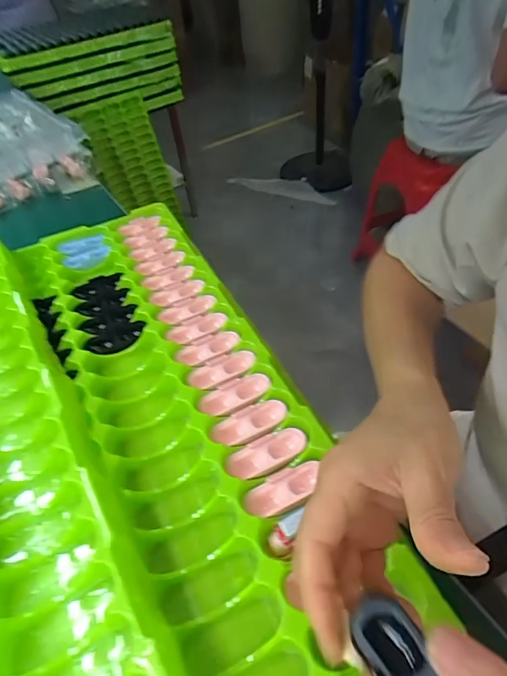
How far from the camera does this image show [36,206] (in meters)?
0.67

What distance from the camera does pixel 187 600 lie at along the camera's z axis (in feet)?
0.92

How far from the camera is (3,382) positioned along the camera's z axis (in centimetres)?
38.2

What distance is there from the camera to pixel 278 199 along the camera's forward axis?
80.13 inches

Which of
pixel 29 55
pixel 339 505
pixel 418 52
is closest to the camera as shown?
pixel 339 505

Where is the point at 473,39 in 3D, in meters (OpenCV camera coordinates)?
(0.514, -0.698, 1.010)

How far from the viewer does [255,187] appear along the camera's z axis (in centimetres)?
205.9

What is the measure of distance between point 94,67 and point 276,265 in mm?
998

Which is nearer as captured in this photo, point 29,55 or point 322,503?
point 322,503

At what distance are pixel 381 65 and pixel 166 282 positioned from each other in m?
1.41

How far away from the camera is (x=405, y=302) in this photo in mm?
344

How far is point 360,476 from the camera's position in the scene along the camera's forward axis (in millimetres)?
204

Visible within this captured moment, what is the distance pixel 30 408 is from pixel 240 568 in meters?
0.21

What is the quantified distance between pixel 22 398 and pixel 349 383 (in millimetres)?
1196

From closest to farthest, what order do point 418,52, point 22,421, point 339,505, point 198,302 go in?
point 339,505 → point 22,421 → point 198,302 → point 418,52

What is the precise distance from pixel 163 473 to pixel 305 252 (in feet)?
5.64

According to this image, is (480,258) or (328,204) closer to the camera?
(480,258)

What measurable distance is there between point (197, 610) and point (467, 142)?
1.25 metres

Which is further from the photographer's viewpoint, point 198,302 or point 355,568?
point 198,302

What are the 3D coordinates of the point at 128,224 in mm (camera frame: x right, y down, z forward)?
(-165, -150, 571)

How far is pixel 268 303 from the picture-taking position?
1.58m

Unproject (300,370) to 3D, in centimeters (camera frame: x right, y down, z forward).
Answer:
(15.4, 10.6, 140.7)

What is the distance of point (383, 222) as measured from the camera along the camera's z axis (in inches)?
65.81
